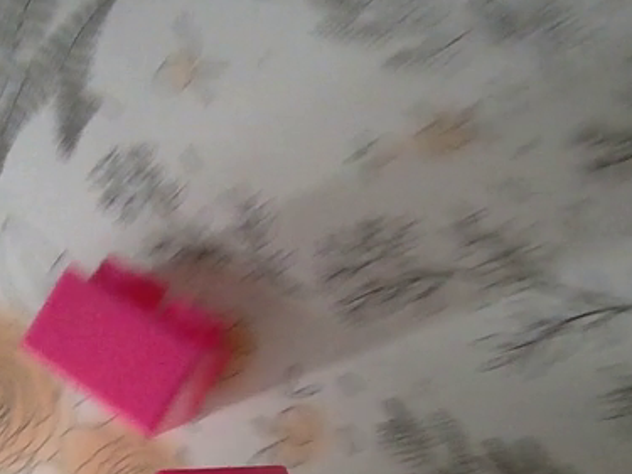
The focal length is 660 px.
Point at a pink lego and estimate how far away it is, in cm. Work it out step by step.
Pixel: (144, 351)
Edge pixels: (94, 398), (166, 288)
Apparent size = √((166 - 94)² + (398 - 288)²) = 131 px
Real size ≈ 2.6 cm
Distance = focal length · real size / apparent size = 660 · 2.6 / 131 = 13.1 cm
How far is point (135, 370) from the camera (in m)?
0.122
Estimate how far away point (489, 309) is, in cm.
14.2
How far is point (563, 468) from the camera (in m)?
0.138
